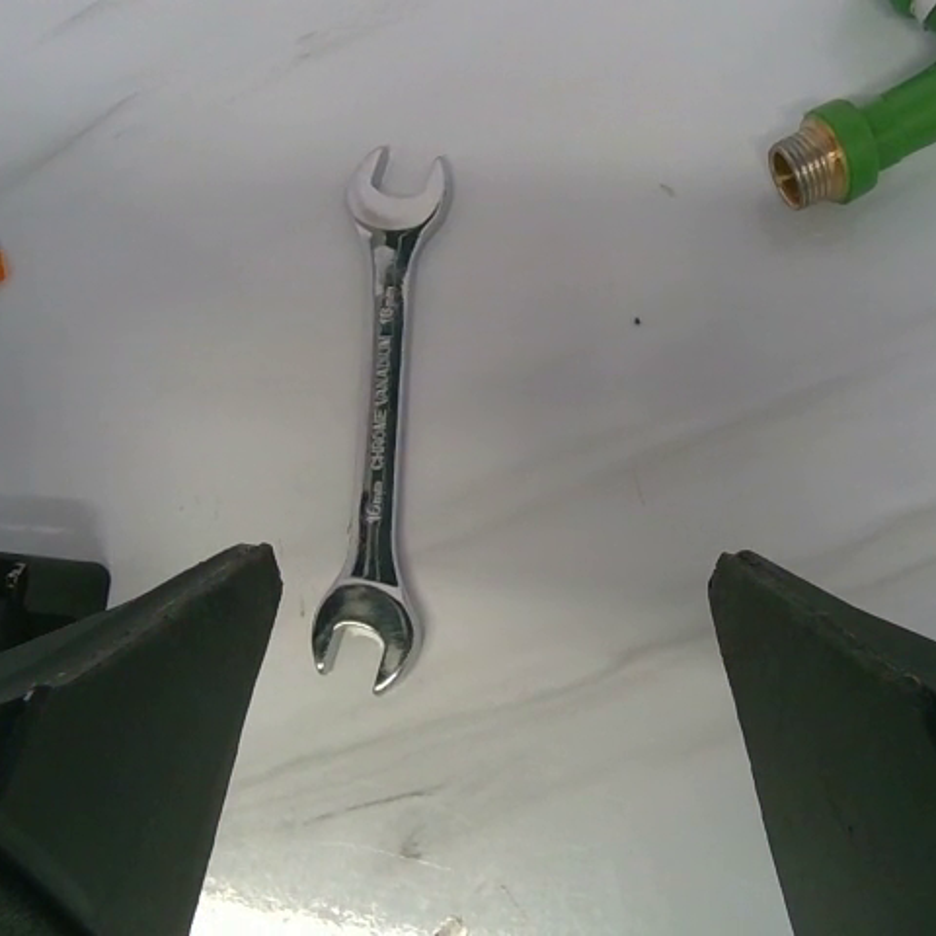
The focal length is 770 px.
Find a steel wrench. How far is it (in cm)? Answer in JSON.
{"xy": [367, 603], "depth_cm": 22.3}
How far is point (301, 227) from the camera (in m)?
0.258
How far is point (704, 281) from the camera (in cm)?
22.7
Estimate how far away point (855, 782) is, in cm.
9.2
